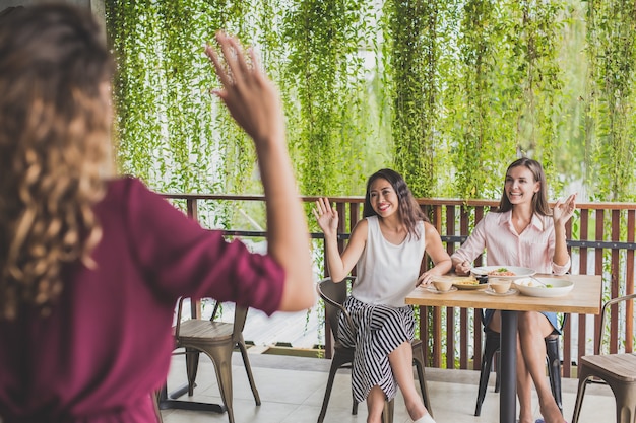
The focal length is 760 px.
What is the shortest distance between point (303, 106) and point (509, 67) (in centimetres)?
150

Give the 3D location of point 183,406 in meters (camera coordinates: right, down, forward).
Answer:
(-0.75, 1.09, 4.23)

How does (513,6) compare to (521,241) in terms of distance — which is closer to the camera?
(521,241)

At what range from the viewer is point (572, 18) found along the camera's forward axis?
4977 mm

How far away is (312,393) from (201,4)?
10.5 feet

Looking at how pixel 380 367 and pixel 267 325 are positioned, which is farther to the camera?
pixel 267 325

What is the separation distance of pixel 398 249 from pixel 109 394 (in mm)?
3113

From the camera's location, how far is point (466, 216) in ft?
16.0

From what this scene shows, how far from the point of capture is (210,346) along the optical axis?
3.95 metres

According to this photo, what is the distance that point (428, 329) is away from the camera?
5094mm

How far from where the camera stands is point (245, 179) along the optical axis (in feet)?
19.6

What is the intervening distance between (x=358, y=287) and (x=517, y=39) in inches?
84.6

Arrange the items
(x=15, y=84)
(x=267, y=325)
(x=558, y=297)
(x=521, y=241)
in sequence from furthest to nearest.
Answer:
1. (x=267, y=325)
2. (x=521, y=241)
3. (x=558, y=297)
4. (x=15, y=84)

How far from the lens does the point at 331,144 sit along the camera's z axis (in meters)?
5.52

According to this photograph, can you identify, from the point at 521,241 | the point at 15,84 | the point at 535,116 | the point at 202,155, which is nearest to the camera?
the point at 15,84

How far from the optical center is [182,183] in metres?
6.11

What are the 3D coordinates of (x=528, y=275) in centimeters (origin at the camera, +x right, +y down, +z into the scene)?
(99, 30, 355)

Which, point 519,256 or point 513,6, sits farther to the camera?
point 513,6

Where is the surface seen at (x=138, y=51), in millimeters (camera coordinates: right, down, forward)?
(-1446, -1294, 6105)

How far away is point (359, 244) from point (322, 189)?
1547 mm

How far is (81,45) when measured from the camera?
84 centimetres

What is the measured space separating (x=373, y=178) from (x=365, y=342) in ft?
2.89

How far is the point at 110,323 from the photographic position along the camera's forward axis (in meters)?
0.89
